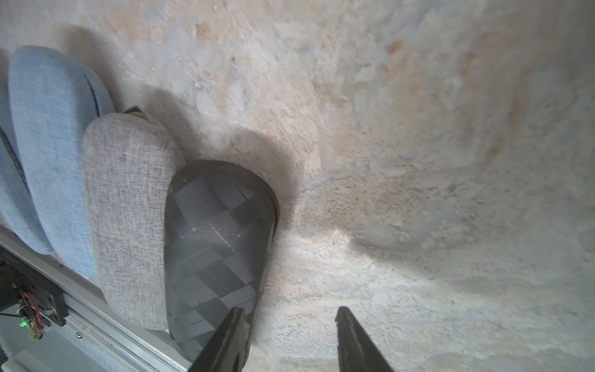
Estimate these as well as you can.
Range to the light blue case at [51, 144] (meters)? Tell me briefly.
From the lens, the light blue case at [51, 144] is about 0.134 m away.
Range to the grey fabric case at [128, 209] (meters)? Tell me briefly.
From the lens, the grey fabric case at [128, 209] is about 0.123 m away.
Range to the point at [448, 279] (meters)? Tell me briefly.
From the lens, the point at [448, 279] is about 0.105 m away.
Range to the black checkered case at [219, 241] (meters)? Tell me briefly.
From the lens, the black checkered case at [219, 241] is about 0.105 m away.
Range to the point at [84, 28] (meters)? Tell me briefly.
From the lens, the point at [84, 28] is about 0.140 m away.
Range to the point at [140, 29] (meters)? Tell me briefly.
From the lens, the point at [140, 29] is about 0.125 m away.
